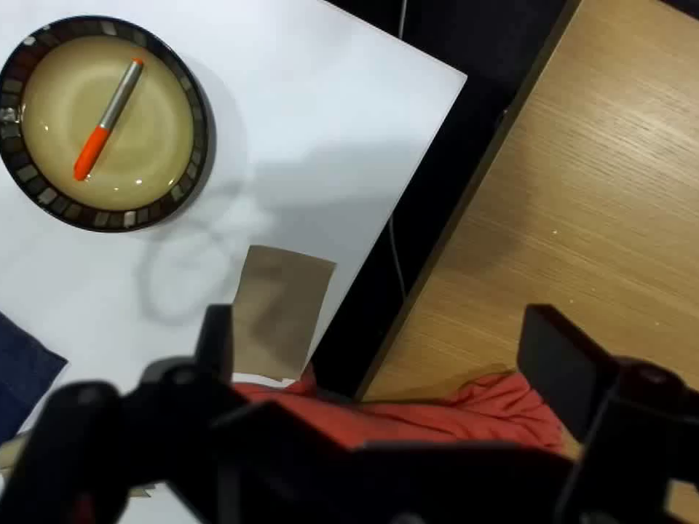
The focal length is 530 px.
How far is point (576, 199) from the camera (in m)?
0.585
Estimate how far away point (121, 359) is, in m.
0.662
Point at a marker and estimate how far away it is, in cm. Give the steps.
Pixel: (108, 120)
Edge pixels: (76, 179), (140, 59)
Size in the image = sqrt((140 - 76)^2 + (179 - 59)^2) = 136 px
Real size: about 13.8 cm
Depth = focal length * real size / size in the image = 530 * 13.8 / 136 = 53.8 cm
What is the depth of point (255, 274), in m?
0.625
